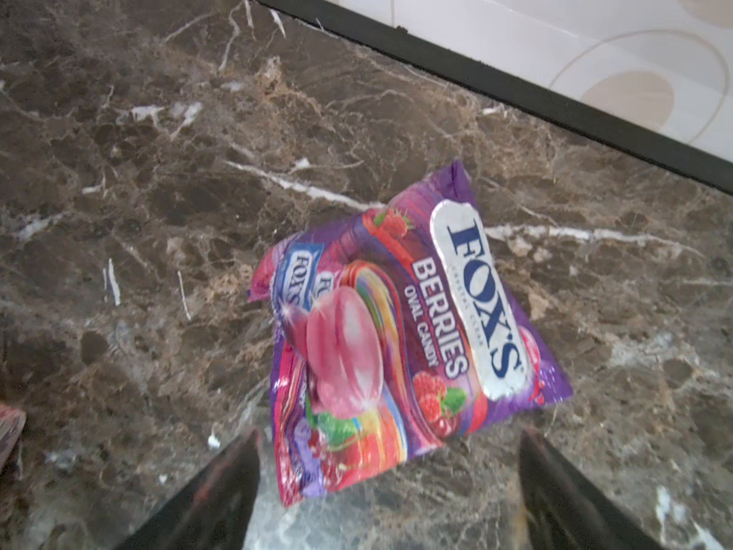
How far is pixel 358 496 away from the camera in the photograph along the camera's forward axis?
16.5cm

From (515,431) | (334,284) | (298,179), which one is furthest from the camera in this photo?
(298,179)

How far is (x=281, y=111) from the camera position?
0.649 ft

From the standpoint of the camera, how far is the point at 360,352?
13.3cm

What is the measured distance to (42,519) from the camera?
0.175m

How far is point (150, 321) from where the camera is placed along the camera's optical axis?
185mm

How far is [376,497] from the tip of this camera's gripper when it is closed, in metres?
0.093

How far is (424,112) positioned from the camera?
19.3 centimetres

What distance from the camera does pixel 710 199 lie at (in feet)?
0.573

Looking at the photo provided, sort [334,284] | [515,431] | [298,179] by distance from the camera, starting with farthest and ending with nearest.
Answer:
[298,179], [515,431], [334,284]

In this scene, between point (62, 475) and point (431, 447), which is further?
point (62, 475)

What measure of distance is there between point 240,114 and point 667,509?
1.066 feet

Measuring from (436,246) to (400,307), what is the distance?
0.110 ft

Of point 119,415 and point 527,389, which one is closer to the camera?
point 527,389

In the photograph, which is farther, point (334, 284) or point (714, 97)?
point (714, 97)

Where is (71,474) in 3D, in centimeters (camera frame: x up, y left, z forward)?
(-10.0, 15.7, 17.7)

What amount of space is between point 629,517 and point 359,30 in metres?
0.323

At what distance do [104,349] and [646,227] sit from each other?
325 millimetres

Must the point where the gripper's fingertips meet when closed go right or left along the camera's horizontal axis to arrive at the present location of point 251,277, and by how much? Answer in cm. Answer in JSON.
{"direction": "left", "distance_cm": 7.2}

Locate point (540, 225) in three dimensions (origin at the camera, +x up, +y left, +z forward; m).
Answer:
(0.028, -0.106, 0.179)

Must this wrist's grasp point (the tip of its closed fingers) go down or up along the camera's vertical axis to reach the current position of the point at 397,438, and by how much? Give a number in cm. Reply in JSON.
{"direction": "down", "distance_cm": 1.9}

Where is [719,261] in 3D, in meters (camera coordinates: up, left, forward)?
(0.007, -0.212, 0.169)

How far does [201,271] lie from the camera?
187mm

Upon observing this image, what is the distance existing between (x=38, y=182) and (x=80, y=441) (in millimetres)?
146

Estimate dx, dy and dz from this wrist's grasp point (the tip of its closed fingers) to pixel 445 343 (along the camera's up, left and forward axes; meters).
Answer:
(0.020, -0.031, 0.045)

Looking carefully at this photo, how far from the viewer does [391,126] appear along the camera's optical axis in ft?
0.633

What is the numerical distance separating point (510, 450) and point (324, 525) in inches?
4.17
